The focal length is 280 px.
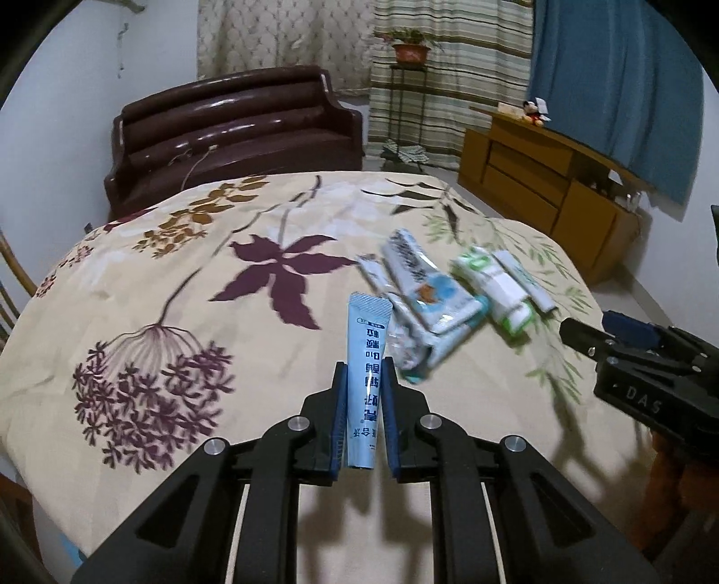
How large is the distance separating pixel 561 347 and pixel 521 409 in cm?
7.7

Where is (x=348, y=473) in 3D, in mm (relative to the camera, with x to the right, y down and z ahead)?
(-8, 89, 124)

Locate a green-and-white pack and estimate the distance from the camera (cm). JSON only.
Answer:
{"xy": [499, 288], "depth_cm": 19.6}

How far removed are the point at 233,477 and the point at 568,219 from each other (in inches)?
65.05

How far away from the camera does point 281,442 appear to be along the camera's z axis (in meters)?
0.068

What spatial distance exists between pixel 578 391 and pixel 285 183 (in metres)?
0.491

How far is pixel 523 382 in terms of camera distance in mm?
163

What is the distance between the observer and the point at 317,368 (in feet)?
0.555

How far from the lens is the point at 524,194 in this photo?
1408mm

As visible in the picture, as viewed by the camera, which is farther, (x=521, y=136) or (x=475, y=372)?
(x=521, y=136)

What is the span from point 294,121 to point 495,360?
237.7cm

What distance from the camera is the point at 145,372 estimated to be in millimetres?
151

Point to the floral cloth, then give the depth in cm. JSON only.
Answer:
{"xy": [202, 279], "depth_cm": 22.5}

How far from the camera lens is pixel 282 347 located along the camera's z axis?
0.589 feet

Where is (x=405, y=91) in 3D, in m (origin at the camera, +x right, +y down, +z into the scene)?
(0.351, -1.757, 1.797)

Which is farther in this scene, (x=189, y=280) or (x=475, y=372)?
(x=189, y=280)

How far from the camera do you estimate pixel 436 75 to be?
5.601 ft

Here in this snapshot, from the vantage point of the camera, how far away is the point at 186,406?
0.459 ft
